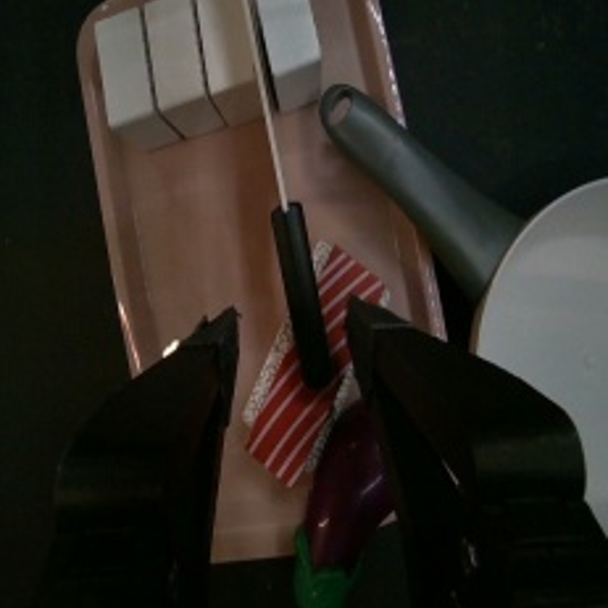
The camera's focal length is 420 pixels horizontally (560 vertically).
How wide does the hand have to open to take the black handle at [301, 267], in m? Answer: Roughly 0.011 m.
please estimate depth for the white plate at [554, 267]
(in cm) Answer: 17.5 cm.
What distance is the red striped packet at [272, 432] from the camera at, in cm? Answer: About 17.1 cm.
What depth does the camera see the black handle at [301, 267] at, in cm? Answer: The black handle at [301, 267] sits about 15.1 cm away.
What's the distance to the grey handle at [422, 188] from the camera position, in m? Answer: The camera is 0.168 m from the grey handle at [422, 188].
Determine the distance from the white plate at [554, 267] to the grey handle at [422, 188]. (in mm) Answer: I get 64 mm.
